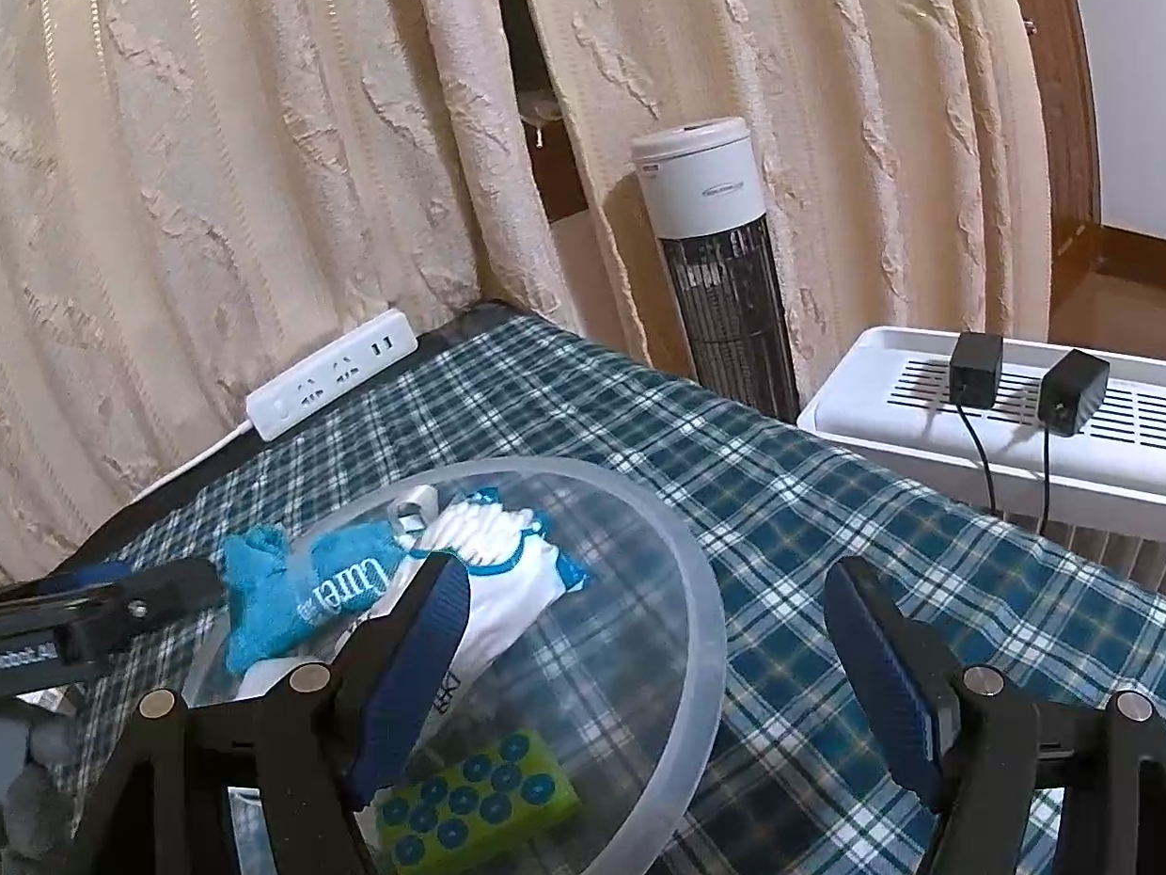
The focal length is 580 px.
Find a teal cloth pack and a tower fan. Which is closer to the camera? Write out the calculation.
Teal cloth pack: pixel (305, 588), depth ≈ 19.1 cm
Tower fan: pixel (714, 259), depth ≈ 56.4 cm
Comparison: 19.1 < 56.4
Answer: teal cloth pack
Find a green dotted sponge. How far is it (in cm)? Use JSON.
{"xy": [479, 804], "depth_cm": 13.3}
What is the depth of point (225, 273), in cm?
43.6
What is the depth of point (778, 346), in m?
0.644
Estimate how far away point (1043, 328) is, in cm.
101.9
